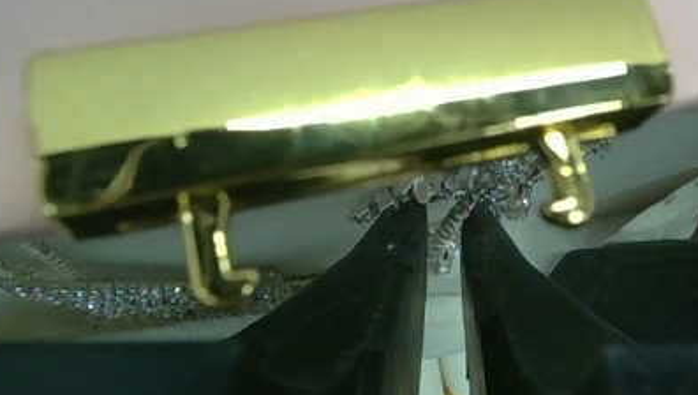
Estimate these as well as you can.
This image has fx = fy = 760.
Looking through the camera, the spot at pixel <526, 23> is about 9.1 centimeters away.
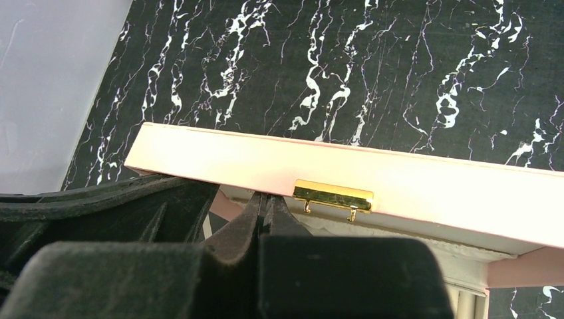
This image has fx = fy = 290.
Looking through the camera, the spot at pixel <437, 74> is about 35.4 centimeters away.
